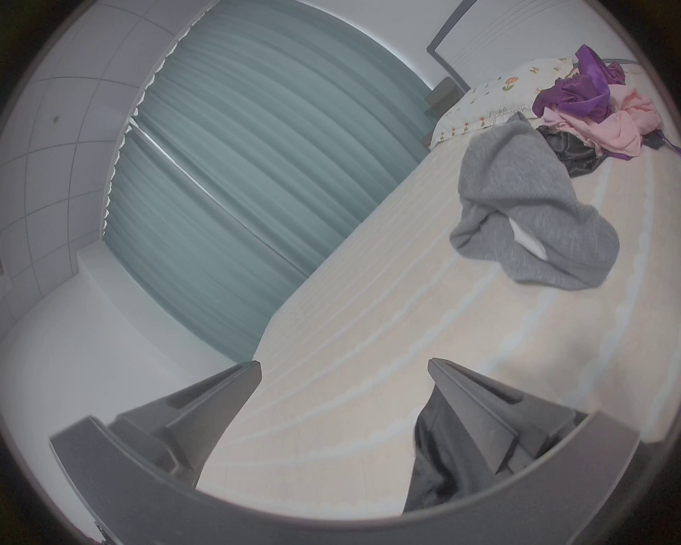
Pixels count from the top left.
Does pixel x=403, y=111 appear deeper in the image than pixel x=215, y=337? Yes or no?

No.

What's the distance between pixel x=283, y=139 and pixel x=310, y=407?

57.1 inches.

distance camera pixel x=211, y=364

70.5 inches.

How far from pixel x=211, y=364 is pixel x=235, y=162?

85.2 inches.

